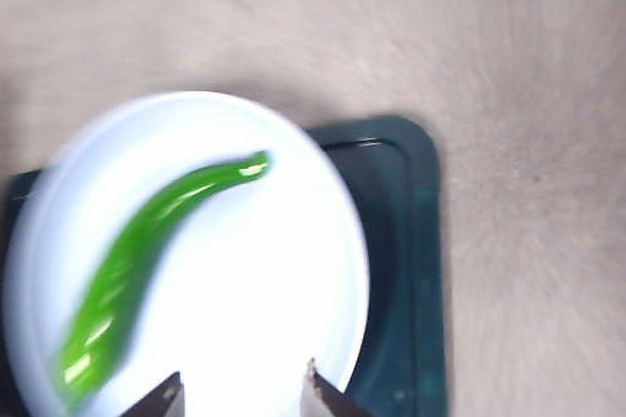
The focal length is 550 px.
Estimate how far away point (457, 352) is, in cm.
24.5
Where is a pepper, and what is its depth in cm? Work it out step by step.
Position in the image: (142, 262)
Edge pixels: (56, 384), (223, 161)
Span in pixels = sqrt((223 - 56)^2 + (384 - 161)^2) = 279 px
Physical span: about 14.7 cm
Depth = focal length * physical span / span in pixels = 550 * 14.7 / 279 = 29.0 cm
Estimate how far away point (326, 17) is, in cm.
28.1
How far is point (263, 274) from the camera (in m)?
0.276
